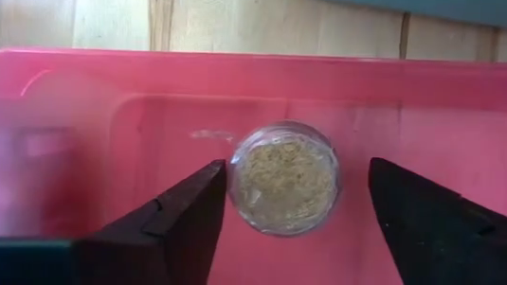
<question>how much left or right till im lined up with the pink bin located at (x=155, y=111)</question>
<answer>left 70 millimeters</answer>
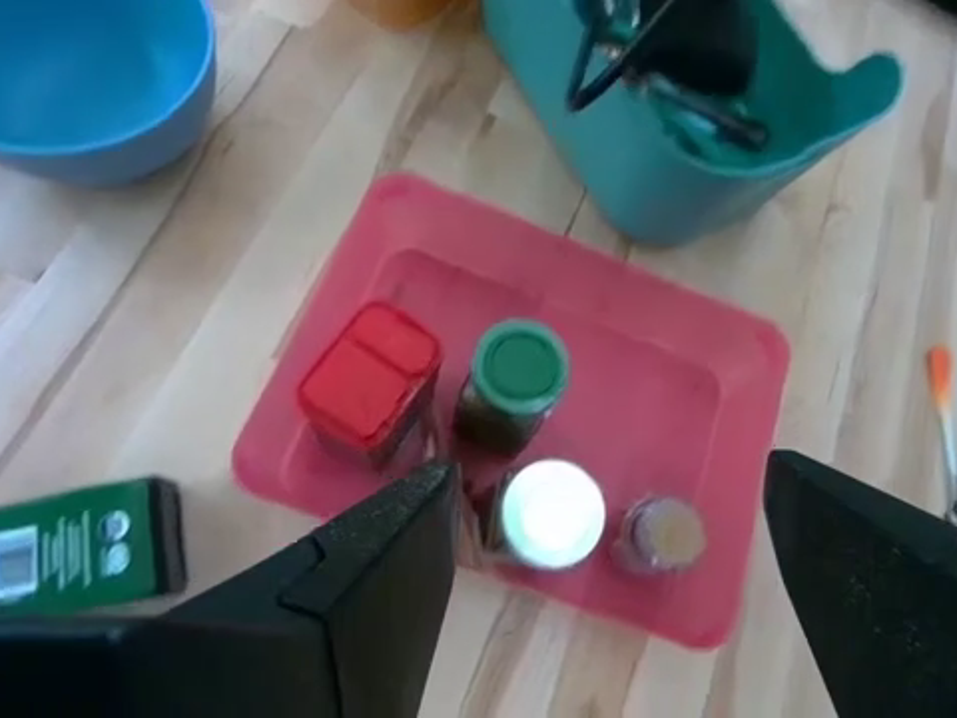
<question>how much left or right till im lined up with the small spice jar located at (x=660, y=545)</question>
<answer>right 42 millimeters</answer>
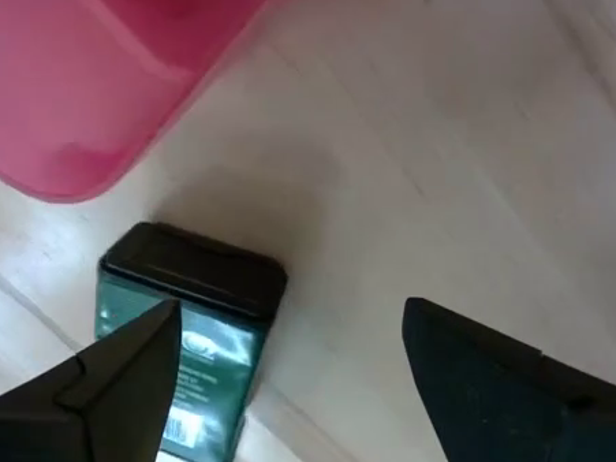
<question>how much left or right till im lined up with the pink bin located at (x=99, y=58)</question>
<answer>left 53 millimeters</answer>
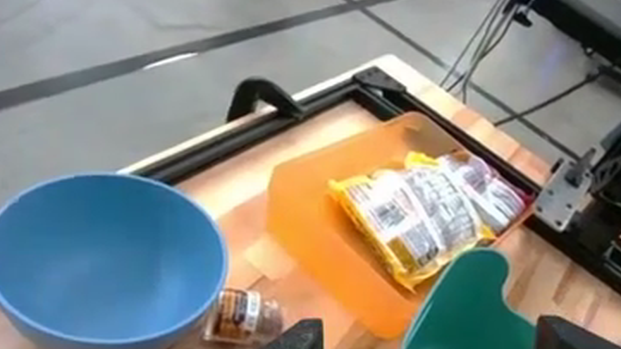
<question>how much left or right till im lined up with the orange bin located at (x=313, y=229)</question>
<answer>left 71 millimeters</answer>
